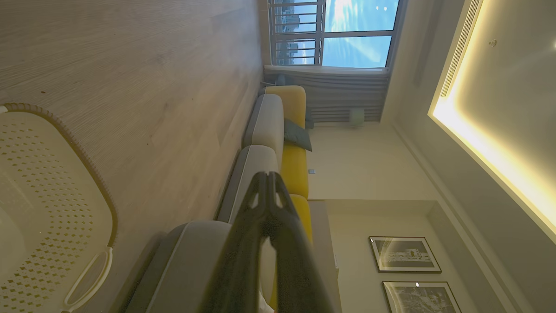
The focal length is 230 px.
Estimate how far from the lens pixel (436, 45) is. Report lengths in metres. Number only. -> 3.223
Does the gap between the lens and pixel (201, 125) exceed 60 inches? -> no
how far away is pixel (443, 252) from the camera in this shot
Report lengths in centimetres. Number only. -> 251.3
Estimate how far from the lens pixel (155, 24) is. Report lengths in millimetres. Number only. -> 792
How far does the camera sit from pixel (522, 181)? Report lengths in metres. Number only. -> 2.148
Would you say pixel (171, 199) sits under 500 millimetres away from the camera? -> no
